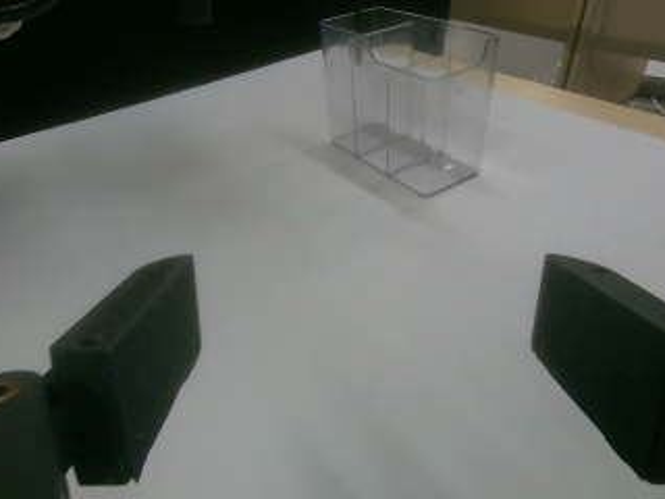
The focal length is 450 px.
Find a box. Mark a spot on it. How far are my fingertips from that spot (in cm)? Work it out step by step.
Where the fingertips would meet: at (361, 275), depth ≈ 11.2 cm
Box: at (410, 98), depth ≈ 29.5 cm
Ahead = object depth - fingertip depth = 29.5 - 11.2 = 18.3 cm
Right of the fingertips ≈ 4.7 cm
Down from the fingertips ≈ -10.5 cm
Distance = √(ahead² + right² + down²) = √(18.3² + 4.7² + (-10.5)²) = 21.6 cm
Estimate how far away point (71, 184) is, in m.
0.389
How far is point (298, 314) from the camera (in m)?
0.256
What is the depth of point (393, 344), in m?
0.235
